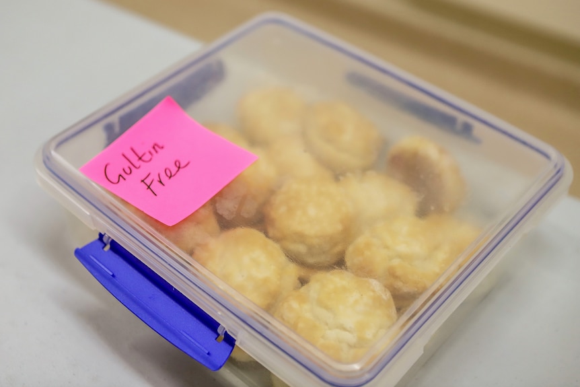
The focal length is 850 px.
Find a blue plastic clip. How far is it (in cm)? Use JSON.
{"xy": [157, 303], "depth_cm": 46.9}
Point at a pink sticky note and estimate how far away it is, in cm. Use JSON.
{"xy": [167, 164], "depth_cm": 52.7}
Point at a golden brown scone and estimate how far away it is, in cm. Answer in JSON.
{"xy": [406, 254], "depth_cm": 48.7}
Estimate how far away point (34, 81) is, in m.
0.677
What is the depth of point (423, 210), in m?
0.515
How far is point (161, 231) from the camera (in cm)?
48.9
